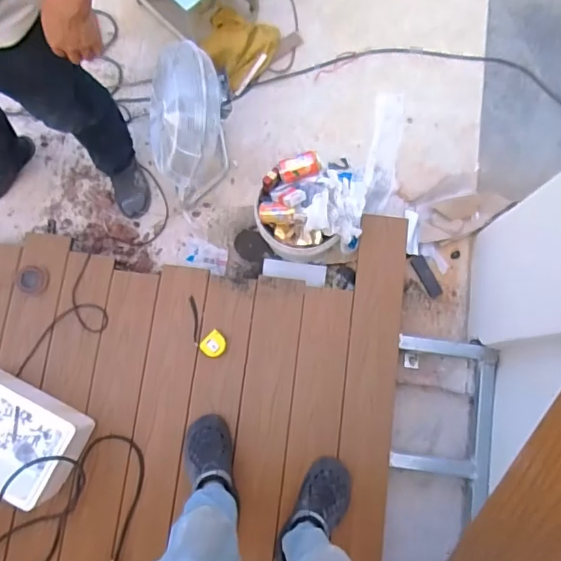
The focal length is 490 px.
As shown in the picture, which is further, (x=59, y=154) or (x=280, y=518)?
(x=59, y=154)

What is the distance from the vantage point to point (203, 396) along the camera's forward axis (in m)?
1.361

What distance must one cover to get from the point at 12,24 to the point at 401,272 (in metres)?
1.066

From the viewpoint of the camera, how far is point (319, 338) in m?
1.378

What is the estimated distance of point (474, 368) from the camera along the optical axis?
1404mm

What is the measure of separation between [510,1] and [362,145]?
702 millimetres

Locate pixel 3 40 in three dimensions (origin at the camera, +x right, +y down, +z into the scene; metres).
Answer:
(-0.465, -0.402, 0.821)

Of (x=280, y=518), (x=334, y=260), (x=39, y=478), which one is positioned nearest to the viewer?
(x=39, y=478)

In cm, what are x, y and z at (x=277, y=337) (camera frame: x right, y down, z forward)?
(-0.9, 16.1, 138.1)

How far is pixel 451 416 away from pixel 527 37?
4.119 ft

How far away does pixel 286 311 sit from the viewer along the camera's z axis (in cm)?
139.4

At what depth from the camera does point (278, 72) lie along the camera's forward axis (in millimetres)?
1654

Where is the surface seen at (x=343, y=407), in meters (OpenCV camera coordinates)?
(0.174, 0.349, 1.352)

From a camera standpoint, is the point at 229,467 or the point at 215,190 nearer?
the point at 229,467

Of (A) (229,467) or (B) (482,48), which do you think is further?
(B) (482,48)

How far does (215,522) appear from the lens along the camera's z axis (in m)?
0.783

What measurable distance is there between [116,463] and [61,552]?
0.256 meters

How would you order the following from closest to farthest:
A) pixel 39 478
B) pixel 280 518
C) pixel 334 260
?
pixel 39 478 < pixel 280 518 < pixel 334 260

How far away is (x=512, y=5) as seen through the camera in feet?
5.342

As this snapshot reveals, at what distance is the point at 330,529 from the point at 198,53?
4.080ft

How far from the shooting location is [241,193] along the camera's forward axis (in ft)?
5.241

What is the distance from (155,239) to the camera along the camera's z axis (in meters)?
1.571

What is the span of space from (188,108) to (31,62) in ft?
1.265
